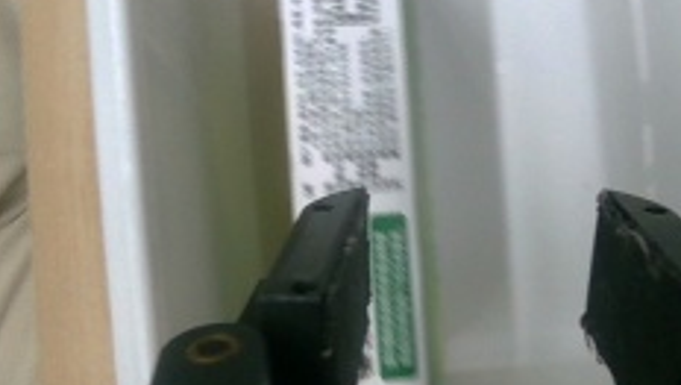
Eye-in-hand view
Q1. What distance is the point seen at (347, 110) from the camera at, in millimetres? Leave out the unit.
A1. 142

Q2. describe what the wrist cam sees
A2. Two black gripper fingers reach into a pale bin or drawer holding a long narrow box with a panel of blurry printed text and a green patch.

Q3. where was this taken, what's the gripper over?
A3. a pale bin or drawer

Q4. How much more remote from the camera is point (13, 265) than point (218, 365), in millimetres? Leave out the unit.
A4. 241

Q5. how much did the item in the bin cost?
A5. can't tell from the photo

